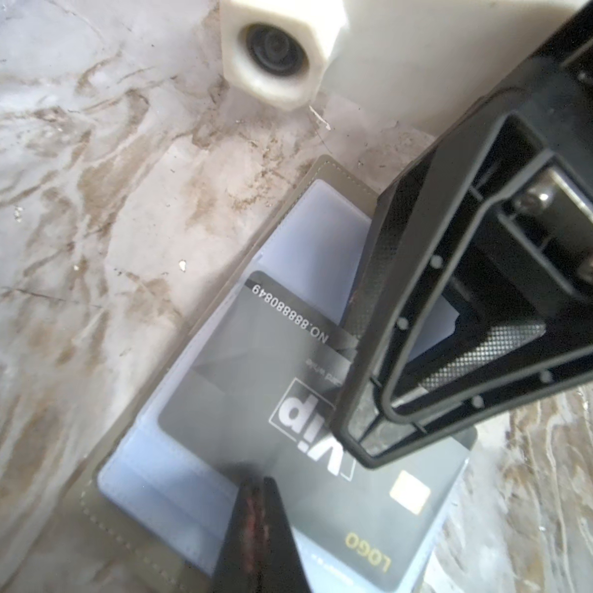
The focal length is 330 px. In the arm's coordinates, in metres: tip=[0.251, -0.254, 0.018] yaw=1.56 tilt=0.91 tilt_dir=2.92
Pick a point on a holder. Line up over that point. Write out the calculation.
Holder: pixel (148, 492)
Spot straight below the gripper: (250, 494)
Offset right in the picture ≈ -0.031 m
Offset up in the picture ≈ 0.002 m
Picture right, in the arm's axes = (cos(yaw), sin(yaw)) = (cos(1.56), sin(1.56)) = (0.011, 1.000)
Picture up, in the arm's axes = (-sin(yaw), cos(yaw)) = (-1.000, 0.011)
Move = offset right × picture right + offset up × picture up = -0.031 × (0.011, 1.000) + 0.002 × (-1.000, 0.011) = (-0.002, -0.031) m
Target = tip + move = (0.251, -0.254) + (-0.002, -0.031) = (0.249, -0.285) m
Distance to move = √((-0.002)² + (-0.031)²) = 0.031 m
Lined up before moving (within 0.02 m)? 0.031 ≥ 0.02, so no
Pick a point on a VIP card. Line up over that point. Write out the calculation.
VIP card: pixel (252, 390)
Spot straight below the gripper: (250, 494)
Offset right in the picture ≈ -0.003 m
Offset up in the picture ≈ 0.027 m
Picture right, in the arm's axes = (cos(yaw), sin(yaw)) = (cos(1.56), sin(1.56)) = (0.011, 1.000)
Picture up, in the arm's axes = (-sin(yaw), cos(yaw)) = (-1.000, 0.011)
Move = offset right × picture right + offset up × picture up = -0.003 × (0.011, 1.000) + 0.027 × (-1.000, 0.011) = (-0.027, -0.003) m
Target = tip + move = (0.251, -0.254) + (-0.027, -0.003) = (0.224, -0.257) m
Distance to move = √((-0.027)² + (-0.003)²) = 0.027 m
Lined up before moving (within 0.02 m)? 0.027 ≥ 0.02, so no
